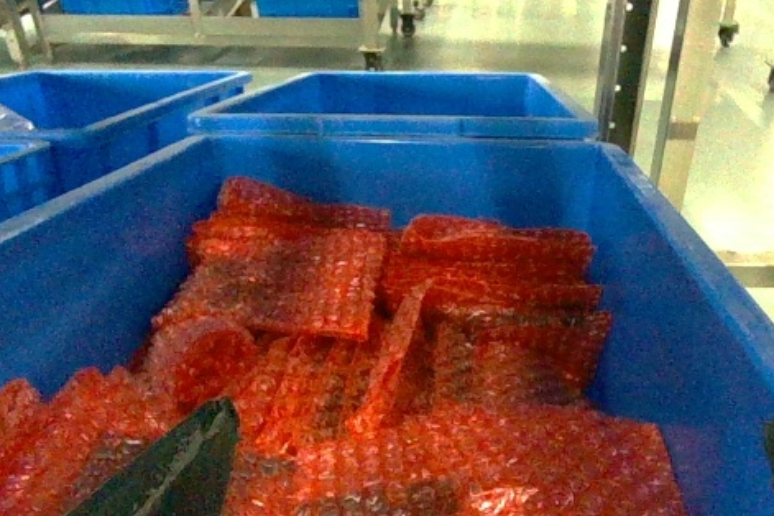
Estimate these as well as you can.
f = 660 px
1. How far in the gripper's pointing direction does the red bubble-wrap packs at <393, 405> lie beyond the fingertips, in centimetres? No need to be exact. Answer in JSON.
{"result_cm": 18}
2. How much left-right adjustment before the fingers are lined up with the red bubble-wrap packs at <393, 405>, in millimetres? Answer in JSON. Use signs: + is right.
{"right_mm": -33}
